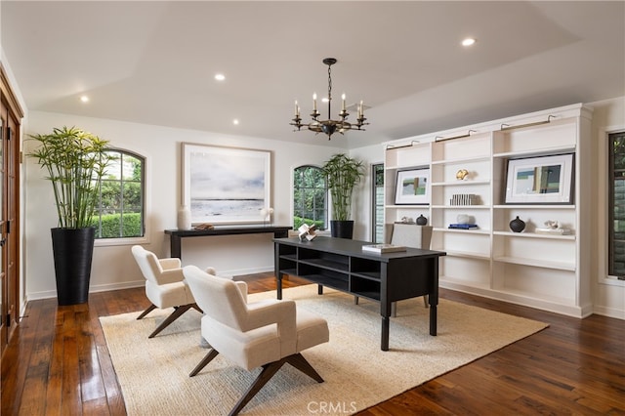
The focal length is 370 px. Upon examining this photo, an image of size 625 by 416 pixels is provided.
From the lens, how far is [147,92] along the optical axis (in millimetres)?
4582

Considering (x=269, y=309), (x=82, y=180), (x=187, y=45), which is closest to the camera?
(x=269, y=309)

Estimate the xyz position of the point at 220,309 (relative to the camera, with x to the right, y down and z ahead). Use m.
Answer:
(-0.56, 0.61, 2.22)

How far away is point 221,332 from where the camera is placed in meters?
2.42

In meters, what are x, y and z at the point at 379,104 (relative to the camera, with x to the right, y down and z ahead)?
(0.93, -1.45, 5.14)

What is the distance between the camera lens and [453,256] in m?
5.48

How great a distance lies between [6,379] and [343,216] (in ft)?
18.2

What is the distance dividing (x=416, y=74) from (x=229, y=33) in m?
2.07

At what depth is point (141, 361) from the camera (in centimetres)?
288

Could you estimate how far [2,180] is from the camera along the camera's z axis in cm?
324

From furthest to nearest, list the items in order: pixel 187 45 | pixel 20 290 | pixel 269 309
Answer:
pixel 20 290
pixel 187 45
pixel 269 309

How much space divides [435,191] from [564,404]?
379cm

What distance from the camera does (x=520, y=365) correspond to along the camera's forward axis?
9.34ft

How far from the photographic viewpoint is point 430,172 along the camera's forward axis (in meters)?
5.76

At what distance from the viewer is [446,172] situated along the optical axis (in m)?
5.82

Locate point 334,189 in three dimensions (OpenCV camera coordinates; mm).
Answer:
(439, -361, 7371)

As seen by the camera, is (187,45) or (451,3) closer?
(451,3)

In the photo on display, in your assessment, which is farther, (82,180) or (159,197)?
(159,197)

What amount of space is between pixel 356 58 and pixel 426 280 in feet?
7.30

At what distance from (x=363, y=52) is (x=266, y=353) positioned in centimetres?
275

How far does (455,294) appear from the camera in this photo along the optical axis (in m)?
5.05

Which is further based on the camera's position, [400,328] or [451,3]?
[400,328]

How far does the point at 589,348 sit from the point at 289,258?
3011 mm
